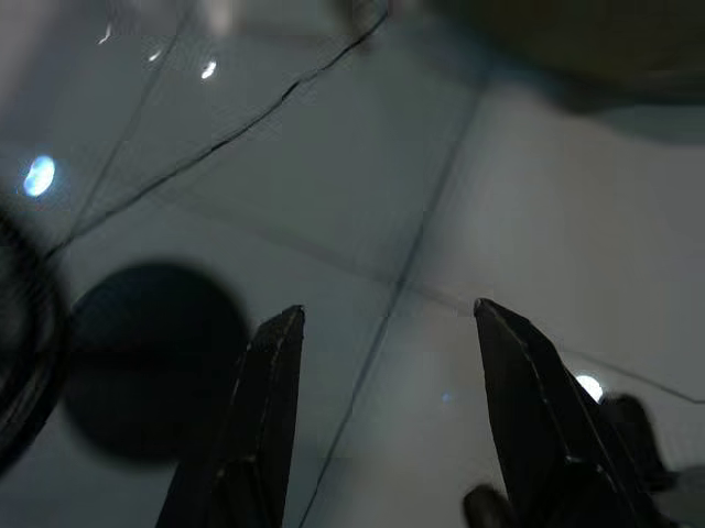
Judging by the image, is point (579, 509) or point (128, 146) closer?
point (579, 509)

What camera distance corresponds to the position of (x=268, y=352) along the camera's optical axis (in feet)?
0.281

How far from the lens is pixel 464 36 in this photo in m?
0.892

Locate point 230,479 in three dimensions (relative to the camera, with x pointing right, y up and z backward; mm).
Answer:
(-19, -31, -66)

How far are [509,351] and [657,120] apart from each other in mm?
1025

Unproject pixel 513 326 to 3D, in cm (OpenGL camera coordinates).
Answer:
(3.2, -1.2, -9.3)

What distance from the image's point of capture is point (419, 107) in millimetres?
876

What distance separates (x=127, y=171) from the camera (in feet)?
2.769

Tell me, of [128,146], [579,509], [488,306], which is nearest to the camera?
[579,509]

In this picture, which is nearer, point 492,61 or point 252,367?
point 252,367

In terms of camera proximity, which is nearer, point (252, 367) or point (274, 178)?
point (252, 367)

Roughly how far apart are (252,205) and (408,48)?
43.2cm

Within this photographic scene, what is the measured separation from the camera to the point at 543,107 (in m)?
0.891

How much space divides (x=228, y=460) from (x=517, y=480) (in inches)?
1.96

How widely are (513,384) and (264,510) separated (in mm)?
49

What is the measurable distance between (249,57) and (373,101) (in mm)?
257

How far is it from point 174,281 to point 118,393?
210mm

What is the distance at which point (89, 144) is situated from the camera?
33.62 inches

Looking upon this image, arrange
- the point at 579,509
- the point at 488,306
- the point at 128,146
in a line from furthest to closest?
the point at 128,146, the point at 488,306, the point at 579,509

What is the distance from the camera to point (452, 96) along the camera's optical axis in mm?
884

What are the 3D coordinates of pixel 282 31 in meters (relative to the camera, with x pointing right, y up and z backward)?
(-0.150, 0.459, -0.885)

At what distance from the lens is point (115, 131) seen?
85.8 cm

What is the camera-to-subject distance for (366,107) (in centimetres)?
87.4
